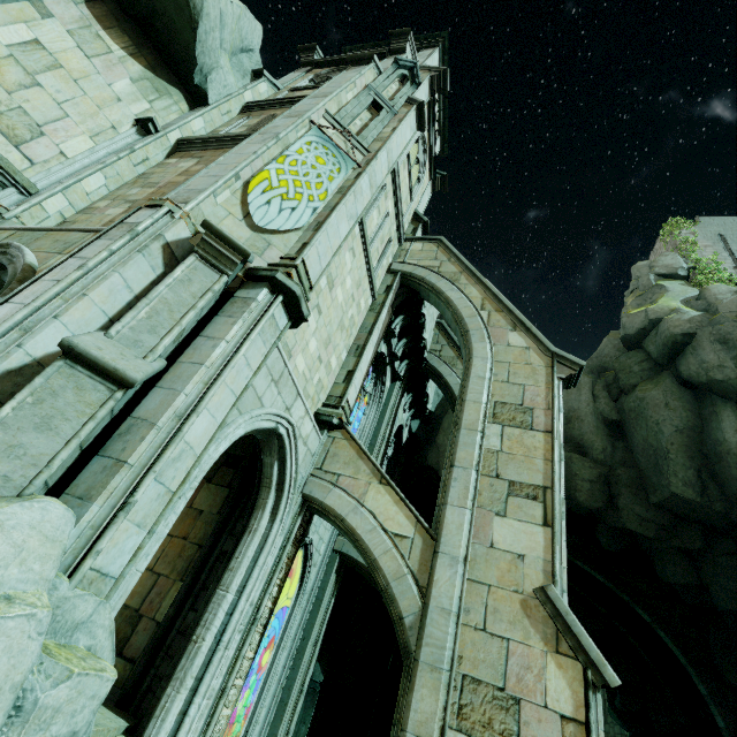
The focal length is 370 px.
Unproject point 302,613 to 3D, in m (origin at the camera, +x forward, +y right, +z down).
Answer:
(10.02, -1.80, 6.66)

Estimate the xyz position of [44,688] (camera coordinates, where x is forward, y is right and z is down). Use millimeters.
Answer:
(2752, -2421, 2386)

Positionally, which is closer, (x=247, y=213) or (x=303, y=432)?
(x=247, y=213)

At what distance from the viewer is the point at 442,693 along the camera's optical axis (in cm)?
553

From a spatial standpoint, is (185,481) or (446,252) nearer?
(185,481)

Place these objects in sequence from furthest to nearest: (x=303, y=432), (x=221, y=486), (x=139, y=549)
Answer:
(x=221, y=486)
(x=303, y=432)
(x=139, y=549)

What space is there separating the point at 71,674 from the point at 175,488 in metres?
1.83

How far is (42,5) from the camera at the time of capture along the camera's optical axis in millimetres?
8430

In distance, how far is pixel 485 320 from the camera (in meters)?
10.9

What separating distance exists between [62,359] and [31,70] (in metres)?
8.81

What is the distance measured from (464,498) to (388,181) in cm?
1024

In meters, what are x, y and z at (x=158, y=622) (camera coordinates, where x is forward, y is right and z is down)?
(7.46, -4.25, 5.14)

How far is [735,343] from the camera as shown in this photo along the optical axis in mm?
13852

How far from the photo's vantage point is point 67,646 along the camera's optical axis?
3.31m

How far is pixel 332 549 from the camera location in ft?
37.1

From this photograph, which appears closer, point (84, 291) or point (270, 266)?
point (84, 291)

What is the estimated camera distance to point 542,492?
7.33 metres

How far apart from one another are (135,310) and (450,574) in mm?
6513

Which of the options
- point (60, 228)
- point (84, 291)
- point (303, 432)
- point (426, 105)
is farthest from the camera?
point (426, 105)

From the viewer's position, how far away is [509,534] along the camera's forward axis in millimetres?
6902

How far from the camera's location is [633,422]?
16.7 m

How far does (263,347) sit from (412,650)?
215 inches

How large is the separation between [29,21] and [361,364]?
1079 centimetres
